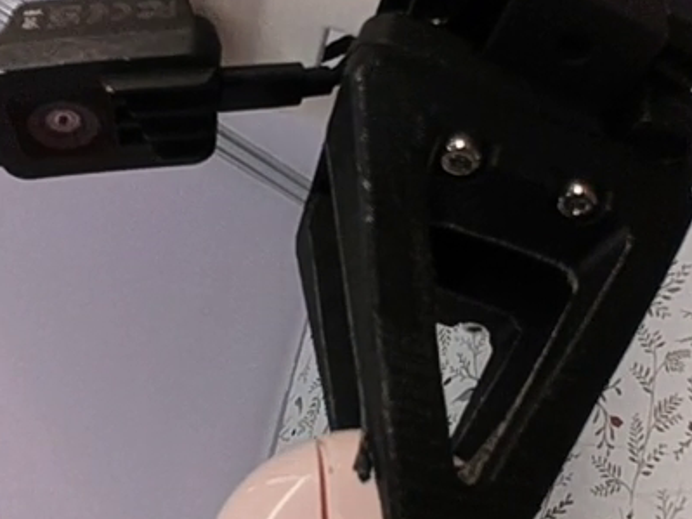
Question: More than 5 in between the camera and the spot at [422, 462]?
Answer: nope

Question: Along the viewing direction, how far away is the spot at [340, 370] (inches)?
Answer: 4.3

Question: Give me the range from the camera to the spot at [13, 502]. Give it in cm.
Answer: 54.2

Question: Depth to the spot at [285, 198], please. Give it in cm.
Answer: 89.6

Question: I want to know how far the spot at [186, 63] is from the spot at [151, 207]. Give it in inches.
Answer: 27.3

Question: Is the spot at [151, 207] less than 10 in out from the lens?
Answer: nope

